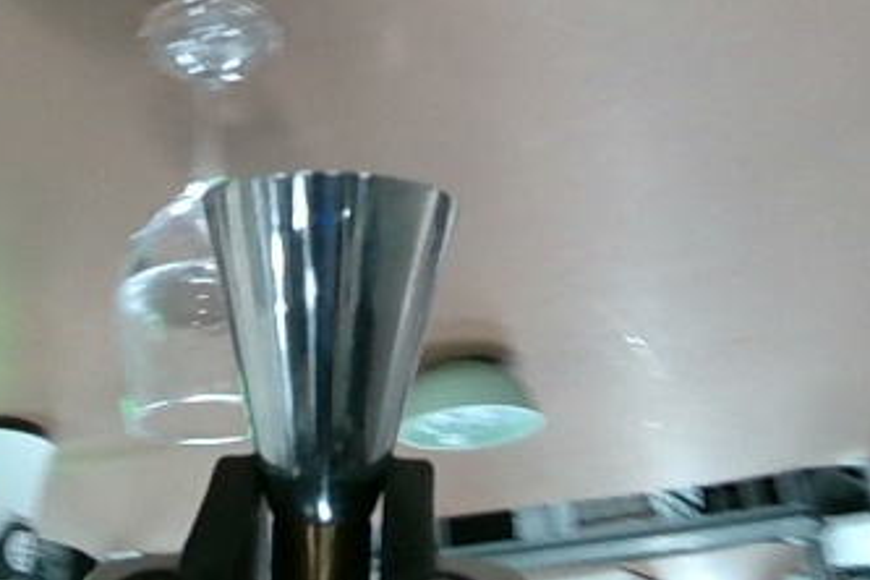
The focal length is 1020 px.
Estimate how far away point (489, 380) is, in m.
0.928
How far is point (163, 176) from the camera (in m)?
0.623
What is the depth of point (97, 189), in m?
0.628
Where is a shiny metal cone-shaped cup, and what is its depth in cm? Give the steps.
Location: (327, 254)
Edges: (321, 172), (383, 463)
Size in pixels = sqrt((383 - 321)^2 + (463 - 172)^2) = 298 px
True size: about 4.3 cm
Depth = focal length * true size / size in pixels = 1020 * 4.3 / 298 = 14.7 cm
